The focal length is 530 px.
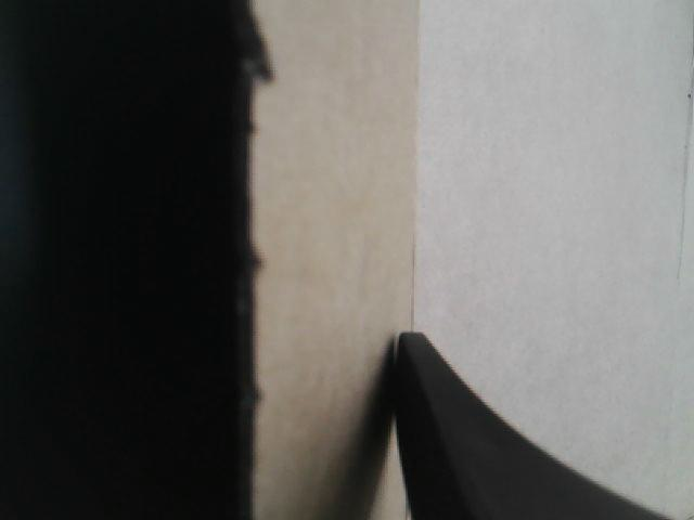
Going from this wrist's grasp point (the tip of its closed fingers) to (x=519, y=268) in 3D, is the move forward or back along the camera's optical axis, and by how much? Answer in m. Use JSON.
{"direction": "forward", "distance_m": 0.059}

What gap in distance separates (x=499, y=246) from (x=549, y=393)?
6.7 cm

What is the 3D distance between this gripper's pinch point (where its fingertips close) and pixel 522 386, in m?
0.094

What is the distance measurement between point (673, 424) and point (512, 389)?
14.3cm

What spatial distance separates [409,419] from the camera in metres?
0.100

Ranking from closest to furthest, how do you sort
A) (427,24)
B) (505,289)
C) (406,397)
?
(406,397) → (427,24) → (505,289)

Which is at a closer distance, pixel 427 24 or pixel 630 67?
pixel 427 24

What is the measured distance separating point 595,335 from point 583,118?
8.6 centimetres

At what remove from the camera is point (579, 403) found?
0.213 metres

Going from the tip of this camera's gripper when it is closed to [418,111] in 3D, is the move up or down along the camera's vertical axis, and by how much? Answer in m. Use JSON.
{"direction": "up", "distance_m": 0.064}

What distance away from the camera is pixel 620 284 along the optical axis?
221 millimetres

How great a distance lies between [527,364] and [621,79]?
0.112 meters

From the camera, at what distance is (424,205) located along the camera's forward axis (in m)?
0.149

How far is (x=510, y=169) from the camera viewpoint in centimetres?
17.0

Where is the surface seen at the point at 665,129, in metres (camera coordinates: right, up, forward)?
(0.136, 0.044, 0.228)

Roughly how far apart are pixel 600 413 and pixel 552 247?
0.276 ft

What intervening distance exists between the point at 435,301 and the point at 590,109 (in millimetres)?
96

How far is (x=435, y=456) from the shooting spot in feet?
0.260

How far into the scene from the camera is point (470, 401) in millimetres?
87

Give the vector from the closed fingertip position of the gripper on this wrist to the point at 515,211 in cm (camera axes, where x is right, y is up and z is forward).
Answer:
(5.4, 3.9, 5.4)

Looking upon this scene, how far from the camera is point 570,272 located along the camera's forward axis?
0.649 feet

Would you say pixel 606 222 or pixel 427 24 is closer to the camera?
pixel 427 24

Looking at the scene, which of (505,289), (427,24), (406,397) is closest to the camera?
(406,397)

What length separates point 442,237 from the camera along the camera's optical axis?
15.5 cm

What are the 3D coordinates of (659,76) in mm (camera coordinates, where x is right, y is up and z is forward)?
(129, 64, 220)

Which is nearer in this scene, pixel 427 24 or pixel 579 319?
pixel 427 24

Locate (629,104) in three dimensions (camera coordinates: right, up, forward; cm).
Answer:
(11.0, 5.0, 20.9)
